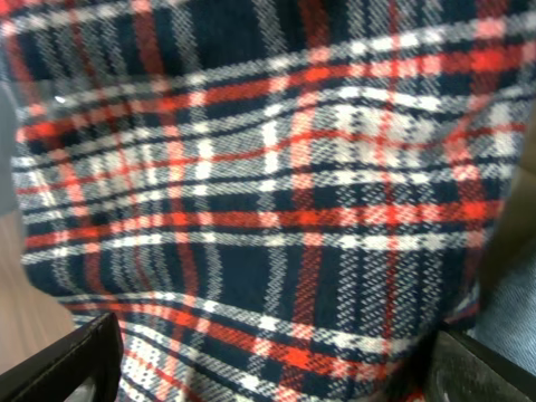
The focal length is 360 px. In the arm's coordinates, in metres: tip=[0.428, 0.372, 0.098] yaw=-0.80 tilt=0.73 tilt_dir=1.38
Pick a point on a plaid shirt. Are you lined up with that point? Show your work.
Plaid shirt: pixel (269, 168)
Where the gripper would land if it went straight down: (275, 332)
Error right in the picture ~ 0.000 m
Error up in the picture ~ 0.043 m
Picture right, in the arm's axes = (cos(yaw), sin(yaw)) = (cos(-0.80), sin(-0.80)) = (0.697, -0.717)
Picture up, in the arm's axes = (-sin(yaw), cos(yaw)) = (0.717, 0.697)
Move = error right * picture right + error up * picture up = 0.000 * (0.697, -0.717) + 0.043 * (0.717, 0.697) = (0.031, 0.030) m
Target = tip + move = (0.428, 0.372) + (0.031, 0.030) = (0.459, 0.402) m
Length of the move = sqrt(0.031**2 + 0.030**2) = 0.043 m
Lined up (within 0.02 m)? 0.043 >= 0.02, so no
